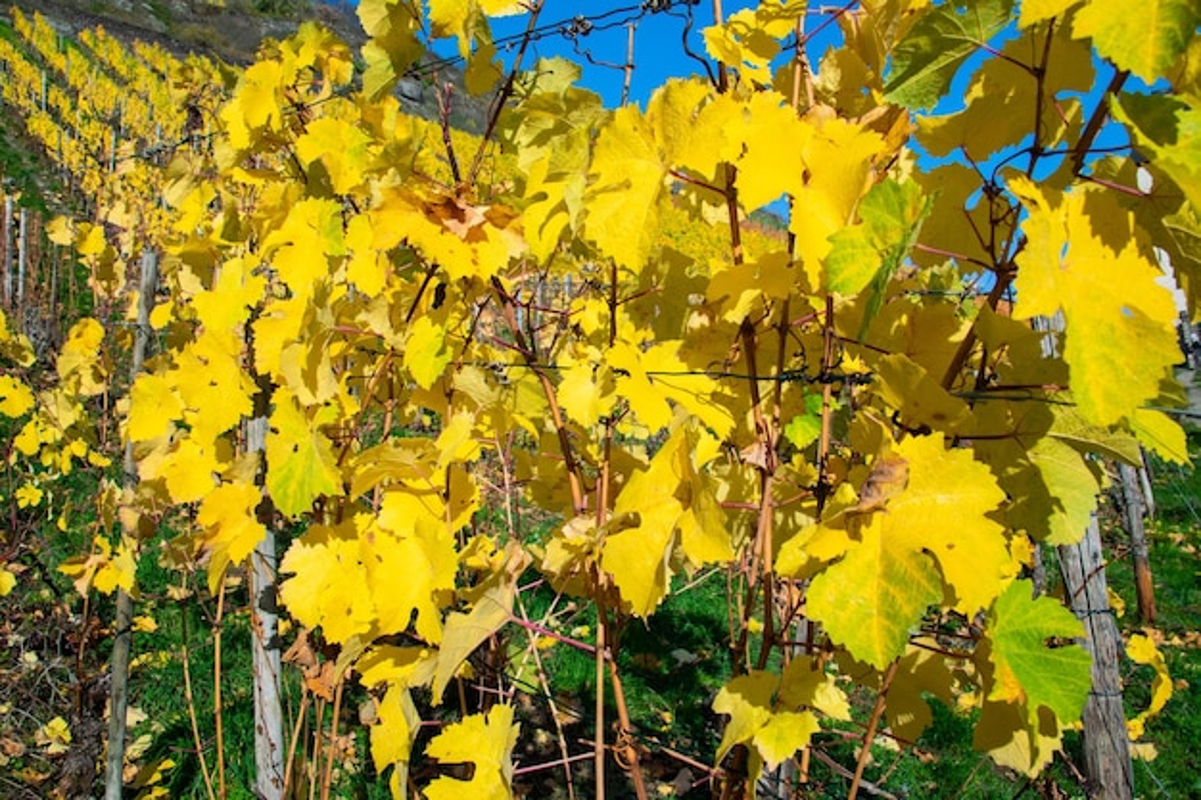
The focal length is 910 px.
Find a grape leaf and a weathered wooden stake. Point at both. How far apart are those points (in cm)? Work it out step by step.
Grape leaf: at (1096, 304), depth: about 55.7 cm
Weathered wooden stake: at (1138, 541), depth: about 308.6 cm
Difference in the image plane: about 160.6 cm
Depth difference = 308.6 - 55.7 = 252.9 cm
Total distance = sqrt(difference in the image plane^2 + depth difference^2) = sqrt(160.6^2 + 252.9^2) = 299.6 cm
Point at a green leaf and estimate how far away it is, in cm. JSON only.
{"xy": [875, 597], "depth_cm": 60.9}
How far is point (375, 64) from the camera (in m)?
0.882
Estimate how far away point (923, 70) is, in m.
0.625
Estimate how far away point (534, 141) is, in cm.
87.1
